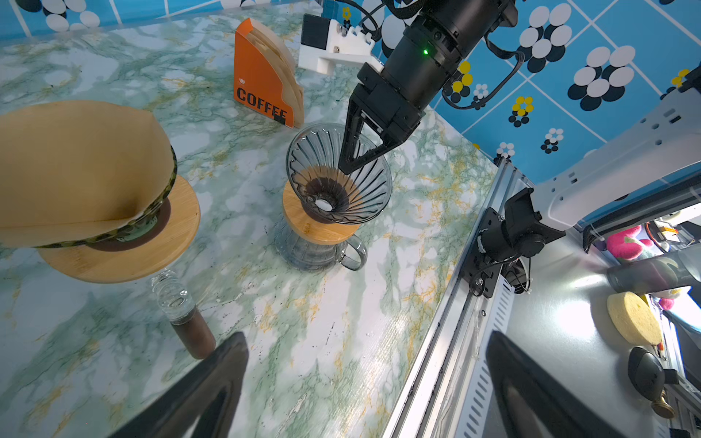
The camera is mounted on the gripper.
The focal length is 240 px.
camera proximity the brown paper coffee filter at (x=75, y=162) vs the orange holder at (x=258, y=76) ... brown paper coffee filter
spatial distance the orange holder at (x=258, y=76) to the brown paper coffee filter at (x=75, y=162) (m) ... 0.284
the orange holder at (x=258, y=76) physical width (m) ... 0.097
